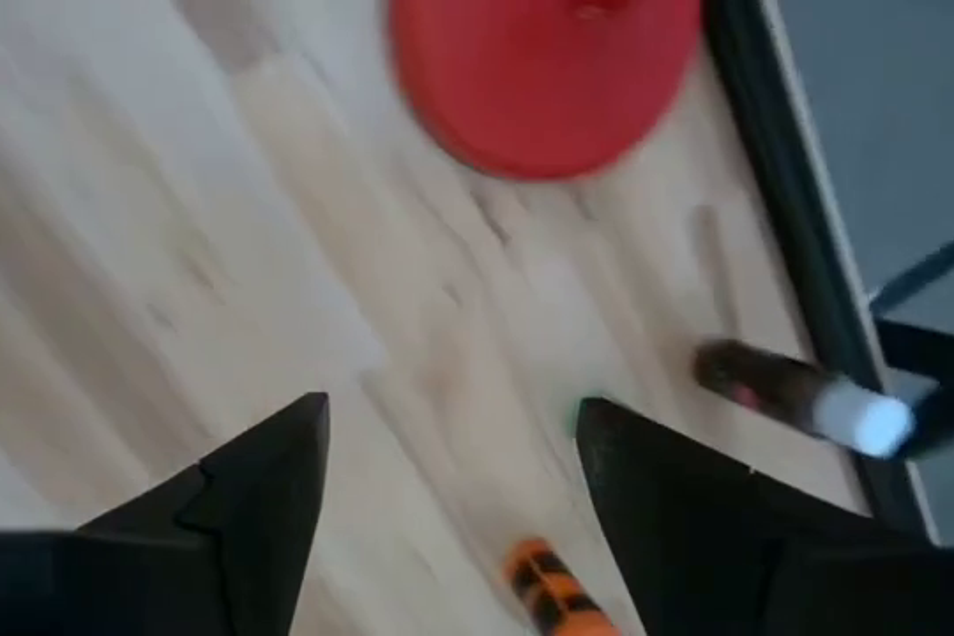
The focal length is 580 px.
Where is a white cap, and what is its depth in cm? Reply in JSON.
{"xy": [859, 417], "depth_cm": 25.3}
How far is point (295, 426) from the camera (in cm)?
8.9
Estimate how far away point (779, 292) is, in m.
0.342
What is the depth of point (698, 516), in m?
0.069
